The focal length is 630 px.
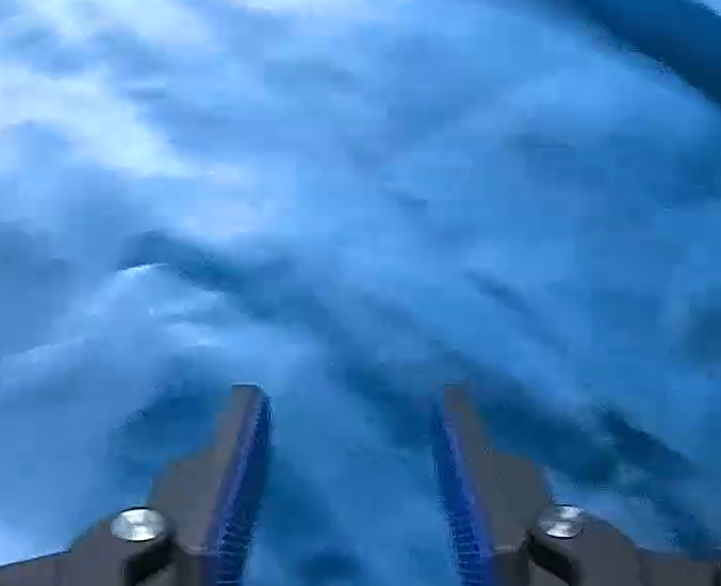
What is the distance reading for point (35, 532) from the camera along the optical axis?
5.62 inches

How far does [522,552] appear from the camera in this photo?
0.076m

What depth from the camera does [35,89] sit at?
0.173 meters

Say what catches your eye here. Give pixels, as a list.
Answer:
- glossy blue garment (179,37)

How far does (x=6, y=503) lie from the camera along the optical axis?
0.142 meters

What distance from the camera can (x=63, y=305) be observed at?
16.2cm

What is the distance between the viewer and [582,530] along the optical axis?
76 millimetres
